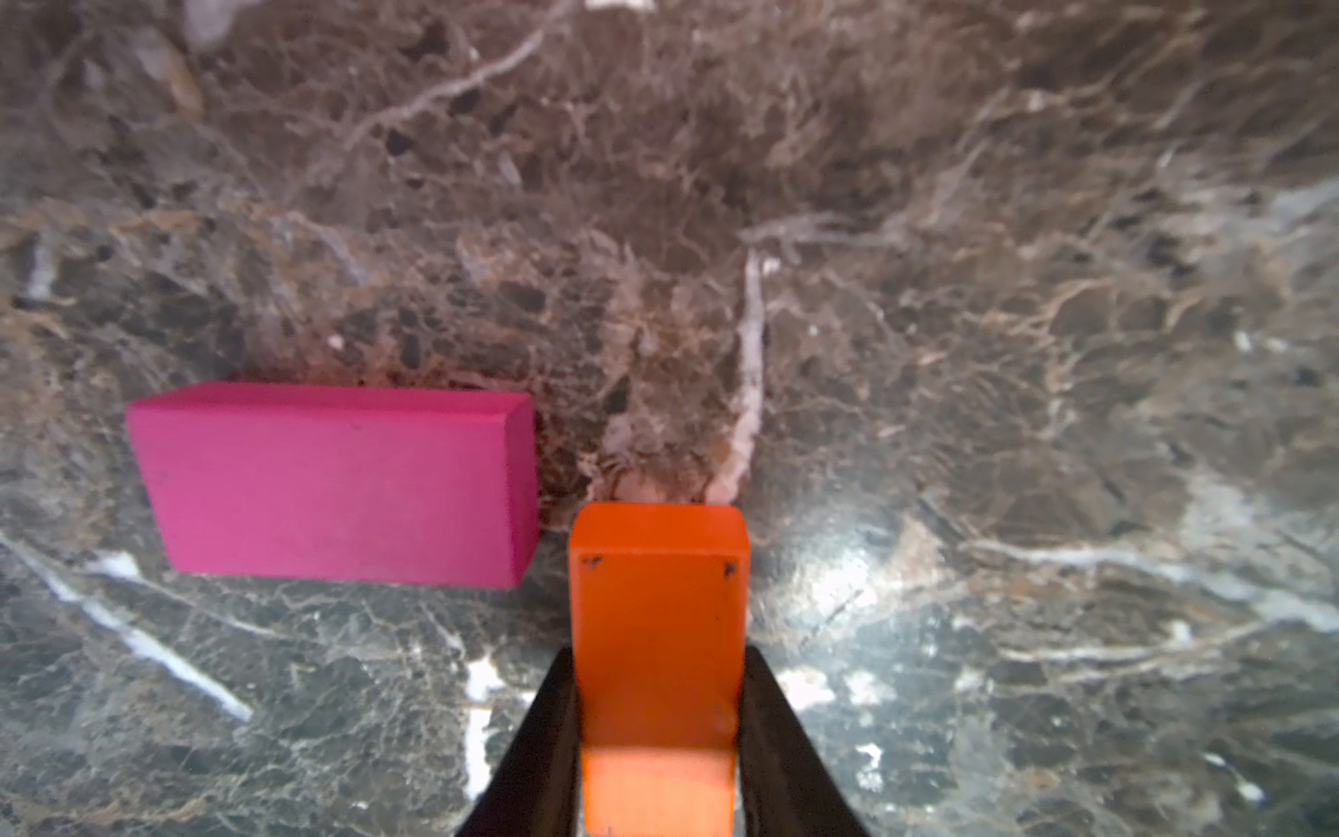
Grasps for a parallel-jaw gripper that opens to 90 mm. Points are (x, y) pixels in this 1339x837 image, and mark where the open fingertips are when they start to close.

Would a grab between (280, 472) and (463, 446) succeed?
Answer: No

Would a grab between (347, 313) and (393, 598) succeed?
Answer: Yes

